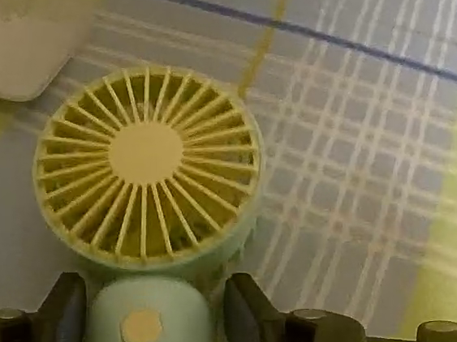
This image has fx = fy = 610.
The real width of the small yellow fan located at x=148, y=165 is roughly 53 mm.
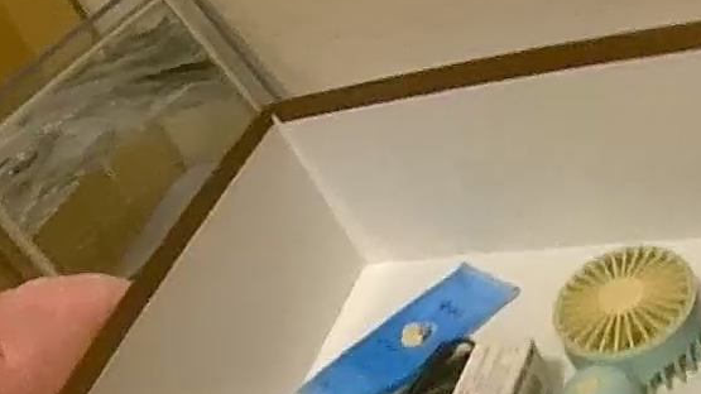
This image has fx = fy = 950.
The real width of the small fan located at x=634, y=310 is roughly 60 mm.
